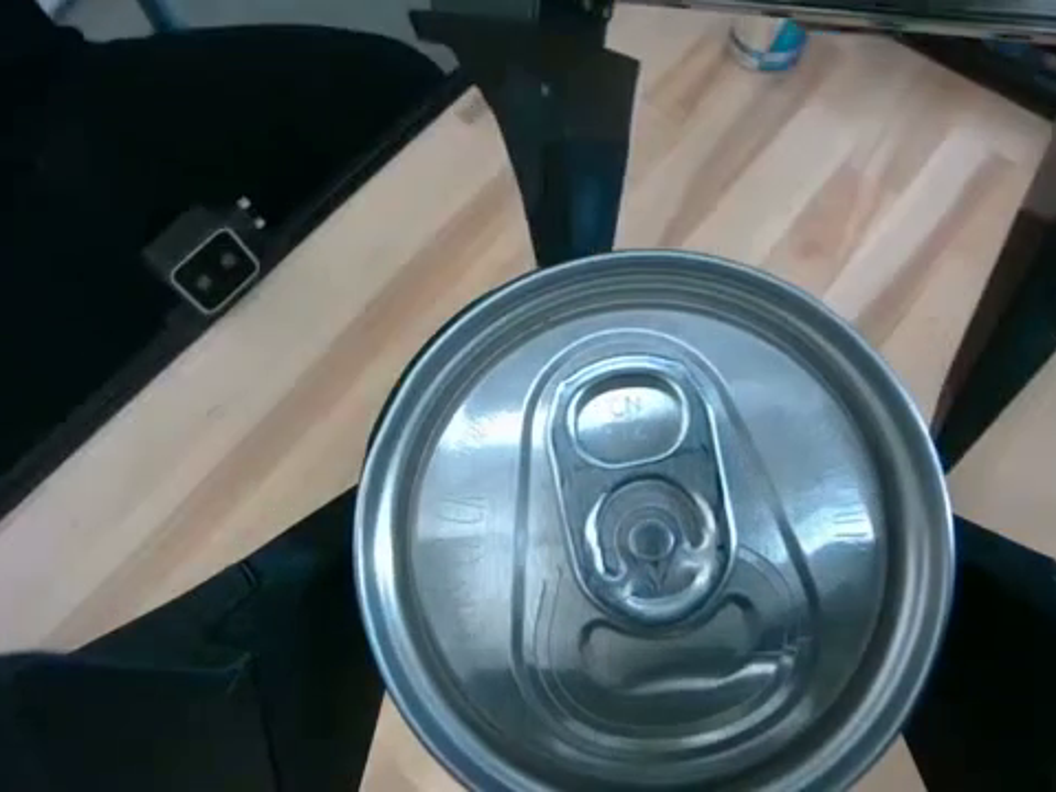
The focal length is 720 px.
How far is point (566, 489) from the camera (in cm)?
7.5
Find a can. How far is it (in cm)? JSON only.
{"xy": [656, 524], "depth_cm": 7.5}
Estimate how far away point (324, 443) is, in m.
0.406
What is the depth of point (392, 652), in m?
0.071
